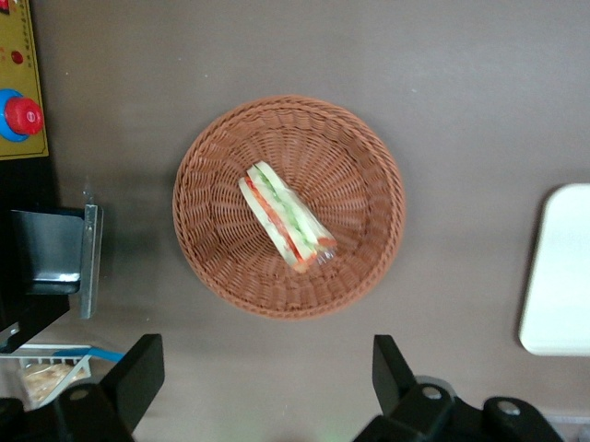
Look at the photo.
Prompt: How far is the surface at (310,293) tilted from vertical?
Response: 35°

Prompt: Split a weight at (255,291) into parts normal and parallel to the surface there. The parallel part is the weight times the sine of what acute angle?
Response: 56°

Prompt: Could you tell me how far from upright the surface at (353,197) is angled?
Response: 81°

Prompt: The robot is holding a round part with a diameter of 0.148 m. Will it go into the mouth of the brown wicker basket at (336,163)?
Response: Yes

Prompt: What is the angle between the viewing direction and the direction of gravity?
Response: 16°

